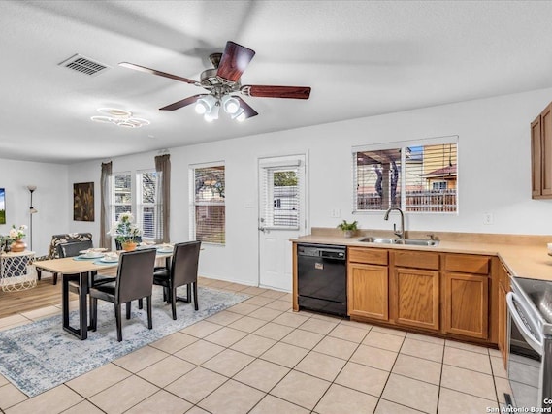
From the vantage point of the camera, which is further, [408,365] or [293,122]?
[293,122]

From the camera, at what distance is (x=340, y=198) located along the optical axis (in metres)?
4.06

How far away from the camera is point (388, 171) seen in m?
3.74

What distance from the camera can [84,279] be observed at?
119 inches

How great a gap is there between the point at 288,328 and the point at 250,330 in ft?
1.27

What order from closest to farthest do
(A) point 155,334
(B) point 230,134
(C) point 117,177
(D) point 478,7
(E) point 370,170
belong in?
1. (D) point 478,7
2. (A) point 155,334
3. (E) point 370,170
4. (B) point 230,134
5. (C) point 117,177

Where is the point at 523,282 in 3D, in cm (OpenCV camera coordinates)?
(138, 42, 171)

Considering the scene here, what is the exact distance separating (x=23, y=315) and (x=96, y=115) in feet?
8.15

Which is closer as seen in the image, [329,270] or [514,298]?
[514,298]

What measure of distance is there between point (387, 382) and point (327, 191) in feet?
7.97

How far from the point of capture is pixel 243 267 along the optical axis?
5.05 metres

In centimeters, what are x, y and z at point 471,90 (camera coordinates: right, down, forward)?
(185, -110, 291)

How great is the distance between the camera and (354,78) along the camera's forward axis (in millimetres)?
2659

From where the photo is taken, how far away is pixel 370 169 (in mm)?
3867

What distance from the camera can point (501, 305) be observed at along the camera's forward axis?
7.87ft

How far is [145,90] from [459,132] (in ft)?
10.4

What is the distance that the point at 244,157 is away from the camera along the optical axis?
496 centimetres

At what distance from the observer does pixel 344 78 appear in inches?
105

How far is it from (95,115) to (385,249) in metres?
3.61

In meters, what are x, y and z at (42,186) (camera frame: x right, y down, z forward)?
(-5.66, -0.49, 7.90)

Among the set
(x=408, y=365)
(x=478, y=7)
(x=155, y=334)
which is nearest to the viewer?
(x=478, y=7)

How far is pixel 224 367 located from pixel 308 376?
67cm

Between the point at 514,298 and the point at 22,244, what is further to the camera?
the point at 22,244
